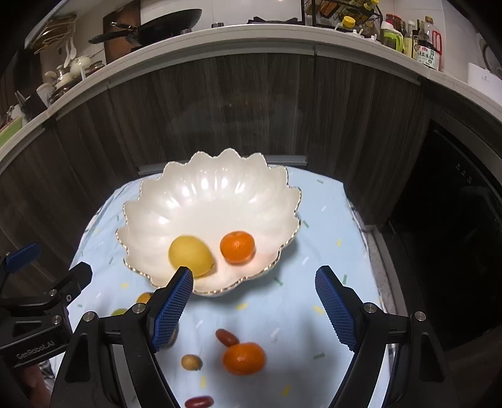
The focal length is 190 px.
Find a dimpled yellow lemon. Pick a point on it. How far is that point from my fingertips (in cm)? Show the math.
Where the fingertips would meet: at (255, 269), depth ≈ 12.9 cm
Dimpled yellow lemon: at (189, 251), depth ≈ 22.6 cm
Forward = object depth - fingertip depth = 22.6 - 12.9 = 9.7 cm
Right of the fingertips ≈ -8.1 cm
Down from the fingertips ≈ 0.6 cm
Straight-line distance = √(forward² + right² + down²) = √(9.7² + (-8.1)² + 0.6²) = 12.7 cm
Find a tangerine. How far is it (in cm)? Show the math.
Location: (237, 248)
Edges: (220, 250), (255, 244)
Size in pixels = √((255 - 220)² + (250 - 244)²) = 36 px
Actual size ≈ 4.6 cm
Distance = focal length · actual size / size in pixels = 190 · 4.6 / 36 = 24.3 cm
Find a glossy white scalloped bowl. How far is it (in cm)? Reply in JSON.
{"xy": [208, 197], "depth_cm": 36.0}
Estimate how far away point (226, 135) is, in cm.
51.0
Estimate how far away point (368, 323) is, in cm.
6.1
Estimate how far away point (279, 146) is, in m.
0.531
